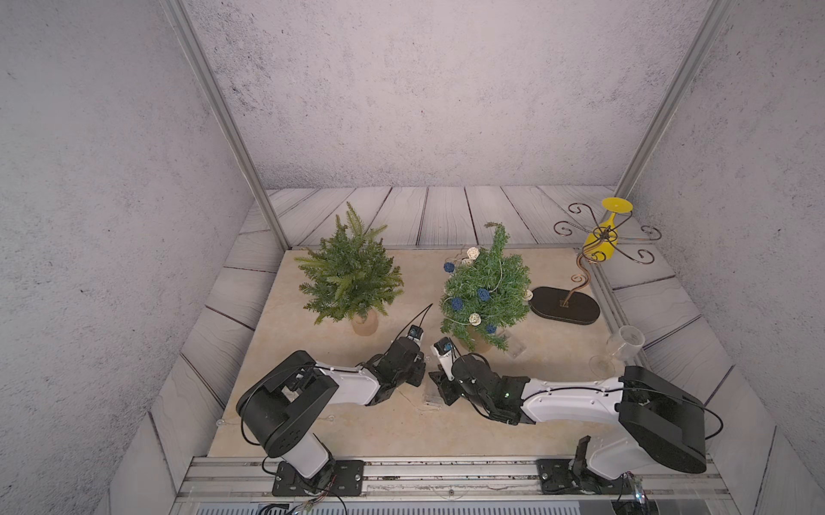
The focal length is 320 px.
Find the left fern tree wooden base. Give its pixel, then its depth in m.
(365, 321), 0.974 m
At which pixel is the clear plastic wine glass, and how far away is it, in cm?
(630, 339), 78.1 cm
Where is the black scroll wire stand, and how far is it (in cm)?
(605, 239), 82.3 cm
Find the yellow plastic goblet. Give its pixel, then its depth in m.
(600, 243), 0.840 m
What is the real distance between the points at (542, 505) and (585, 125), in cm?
97.9
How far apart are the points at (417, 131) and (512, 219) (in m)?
0.474
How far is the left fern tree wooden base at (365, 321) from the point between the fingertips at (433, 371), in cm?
26.6
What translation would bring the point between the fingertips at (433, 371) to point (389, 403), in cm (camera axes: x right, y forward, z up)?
-11.5, 3.2, -9.4
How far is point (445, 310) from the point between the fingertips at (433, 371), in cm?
16.1
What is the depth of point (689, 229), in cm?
82.4
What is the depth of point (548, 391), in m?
0.565
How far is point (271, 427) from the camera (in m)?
0.444
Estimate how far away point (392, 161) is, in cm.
101.6
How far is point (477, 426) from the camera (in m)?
0.825
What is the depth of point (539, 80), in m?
0.841
